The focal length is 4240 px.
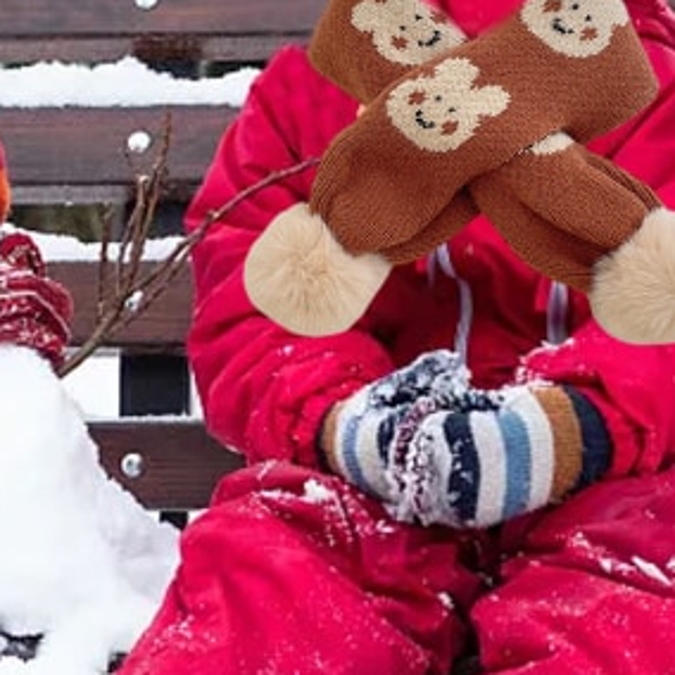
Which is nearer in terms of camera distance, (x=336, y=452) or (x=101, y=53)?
(x=336, y=452)

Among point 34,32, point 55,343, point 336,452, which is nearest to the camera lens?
point 336,452

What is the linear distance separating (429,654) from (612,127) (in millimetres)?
672

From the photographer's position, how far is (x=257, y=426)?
13.8ft

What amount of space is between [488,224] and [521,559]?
0.61 metres

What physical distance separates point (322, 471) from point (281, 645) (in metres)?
0.49

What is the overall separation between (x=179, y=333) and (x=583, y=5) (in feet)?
4.48

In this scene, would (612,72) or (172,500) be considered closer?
(612,72)

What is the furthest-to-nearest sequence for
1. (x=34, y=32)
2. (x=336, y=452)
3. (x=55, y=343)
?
(x=34, y=32) → (x=55, y=343) → (x=336, y=452)

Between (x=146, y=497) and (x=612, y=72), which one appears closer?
(x=612, y=72)

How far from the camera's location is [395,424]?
392 cm

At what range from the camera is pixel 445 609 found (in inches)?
154

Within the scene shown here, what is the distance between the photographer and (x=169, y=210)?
5.78 m

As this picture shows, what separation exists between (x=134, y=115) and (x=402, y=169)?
164cm

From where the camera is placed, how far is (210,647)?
356cm

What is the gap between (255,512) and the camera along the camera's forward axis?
153 inches

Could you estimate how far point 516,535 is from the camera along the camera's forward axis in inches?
161

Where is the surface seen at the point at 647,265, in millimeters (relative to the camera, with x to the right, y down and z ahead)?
(290, -68, 3962)

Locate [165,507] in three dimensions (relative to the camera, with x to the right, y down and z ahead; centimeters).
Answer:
(-22, 22, 539)

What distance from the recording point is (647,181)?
14.4ft

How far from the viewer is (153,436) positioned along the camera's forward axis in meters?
5.39

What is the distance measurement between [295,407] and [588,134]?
1.37 feet

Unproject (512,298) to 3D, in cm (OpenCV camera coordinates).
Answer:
(19, -4, 452)
